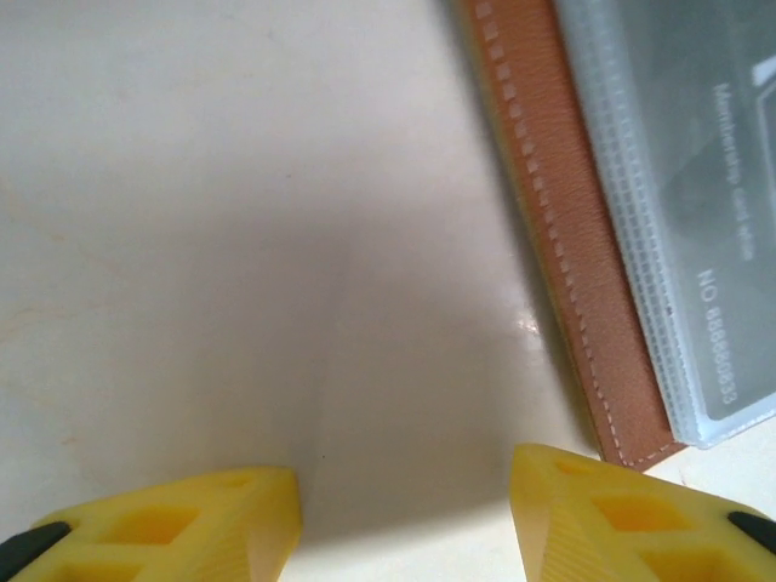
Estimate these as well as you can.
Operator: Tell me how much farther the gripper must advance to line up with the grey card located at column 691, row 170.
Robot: Around 11 millimeters.
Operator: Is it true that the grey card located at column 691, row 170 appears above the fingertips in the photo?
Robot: Yep.
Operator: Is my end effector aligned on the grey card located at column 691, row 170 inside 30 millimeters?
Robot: Nope.
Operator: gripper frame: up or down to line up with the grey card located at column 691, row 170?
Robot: Up.
